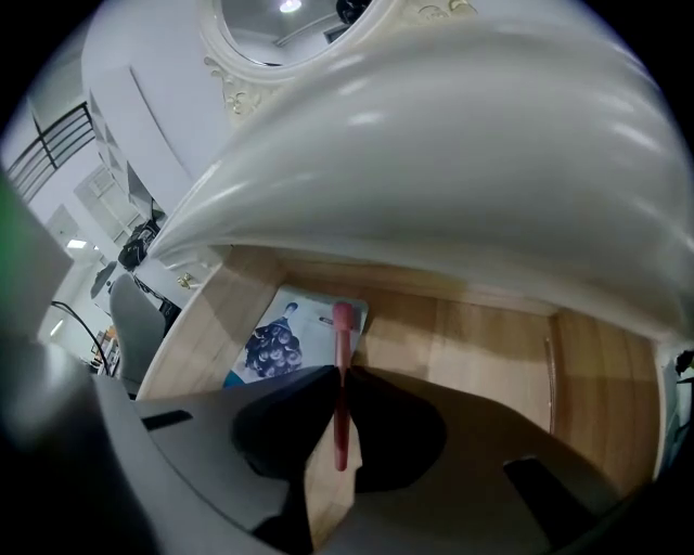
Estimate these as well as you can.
the depth at the wooden drawer near [477, 337]?

10.1 centimetres, roughly.

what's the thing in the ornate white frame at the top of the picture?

a mirror

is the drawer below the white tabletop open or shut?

open

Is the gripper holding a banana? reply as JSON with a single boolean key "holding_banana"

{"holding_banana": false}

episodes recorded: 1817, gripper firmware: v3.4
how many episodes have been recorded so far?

1817 episodes

Does the blue-printed packet near [280, 339] or the spot at [392, 360] sit farther from the camera?

My answer is the blue-printed packet near [280, 339].

